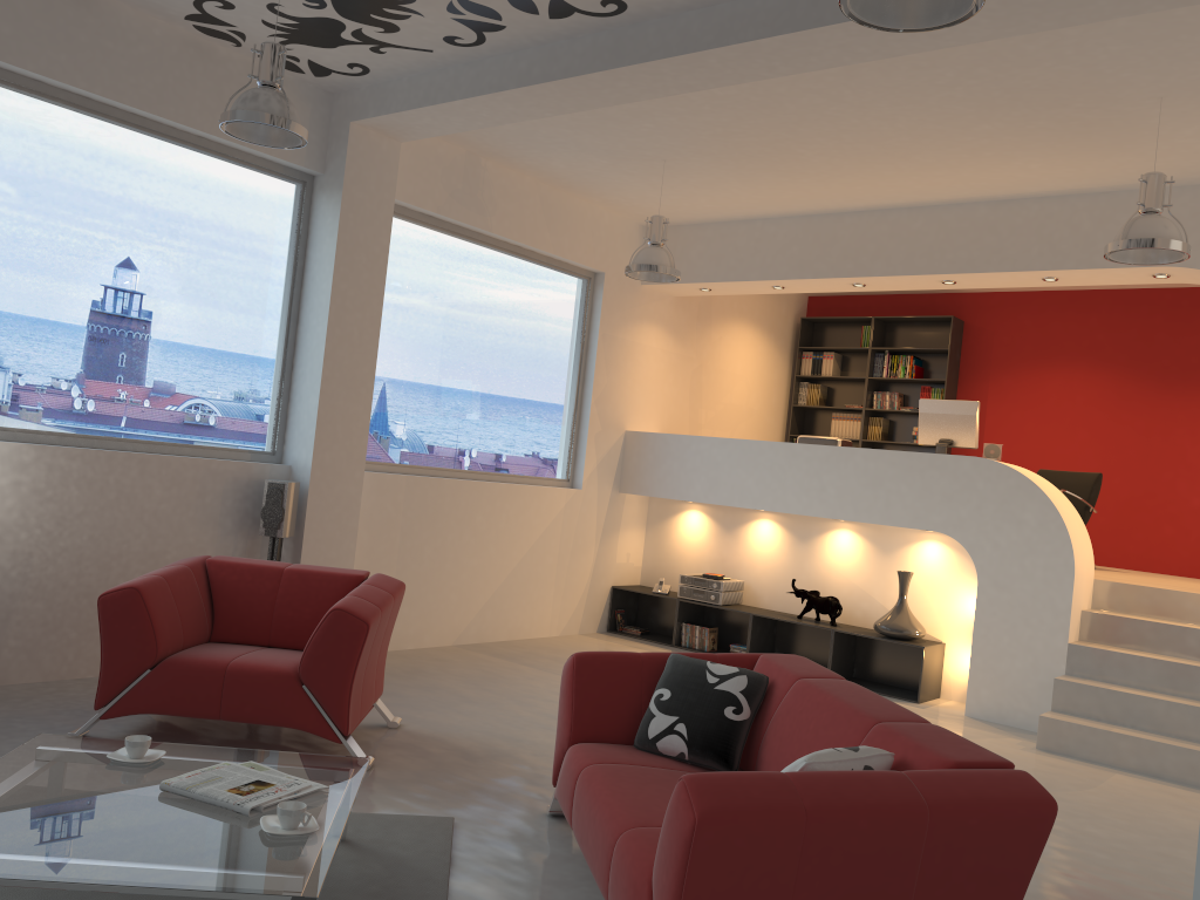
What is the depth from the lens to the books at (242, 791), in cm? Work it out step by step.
Opposite edges: (160, 783), (324, 786)
True span across the line of sight ≈ 49.2 cm
Span in the image = sqrt((324 - 160)^2 + (786 - 783)^2) = 164 px
Focal length ≈ 1040 px
Depth = focal length * true span / span in the image = 1040 * 49.2 / 164 = 312.0 cm
